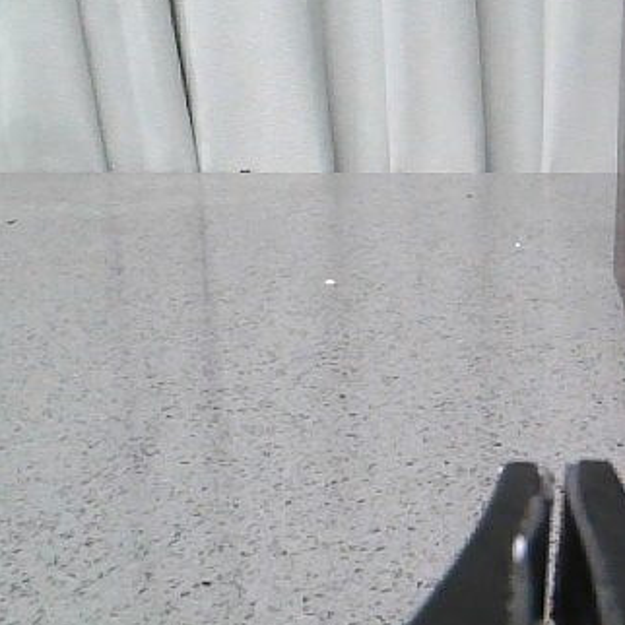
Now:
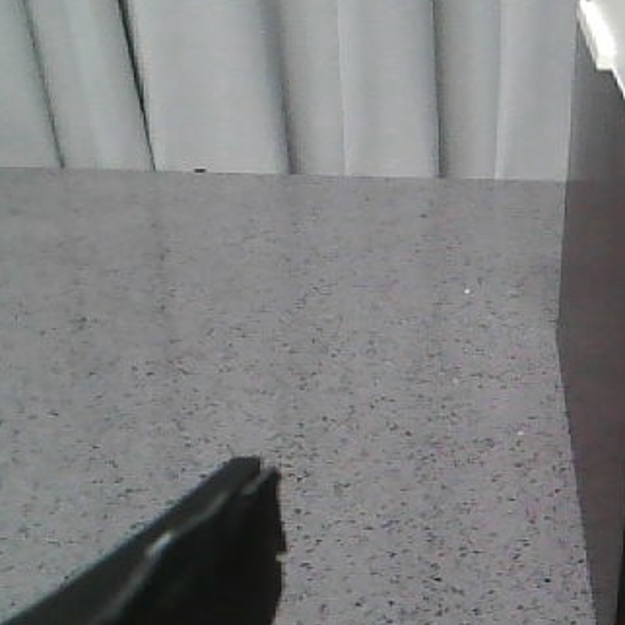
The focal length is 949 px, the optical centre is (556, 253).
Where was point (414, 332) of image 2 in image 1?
[463, 272]
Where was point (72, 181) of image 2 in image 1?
[118, 179]
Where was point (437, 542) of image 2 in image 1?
[496, 417]
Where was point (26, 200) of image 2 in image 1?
[71, 193]
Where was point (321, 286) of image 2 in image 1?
[366, 243]
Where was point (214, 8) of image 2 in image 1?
[261, 3]
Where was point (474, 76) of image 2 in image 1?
[518, 66]
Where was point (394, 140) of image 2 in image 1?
[440, 134]
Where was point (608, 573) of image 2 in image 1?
out of view
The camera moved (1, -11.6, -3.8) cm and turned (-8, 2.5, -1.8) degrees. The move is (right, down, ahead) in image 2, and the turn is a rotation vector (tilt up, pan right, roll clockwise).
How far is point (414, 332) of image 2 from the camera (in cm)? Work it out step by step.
Match in image 1: (463, 272)
Lens distortion: small
Without the rotation = (463, 272) rotated by (8, -2.5, 1.8) degrees = (422, 135)
Disparity in y = 135 - 332 = -197 px
Pixels from centre = 135 - 253 = -118 px
Depth = (focal length * move down - pixels from centre * move ahead) / disparity = (949 * (-11.6) - (-118) * (-3.8)) / (-197) = (-11008.4 - 448.4) / (-197) = -11456.8 / (-197) = 58.2 cm
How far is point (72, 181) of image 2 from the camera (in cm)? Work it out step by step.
Match in image 1: (118, 179)
Lens distortion: small
Without the rotation = (118, 179) rotated by (8, -2.5, 1.8) degrees = (61, 25)
Disparity in y = 25 - 181 = -156 px
Pixels from centre = 25 - 253 = -228 px
Depth = (focal length * move down - pixels from centre * move ahead) / disparity = (949 * (-11.6) - (-228) * (-3.8)) / (-156) = (-11008.4 - 866.4) / (-156) = -11874.8 / (-156) = 76.1 cm
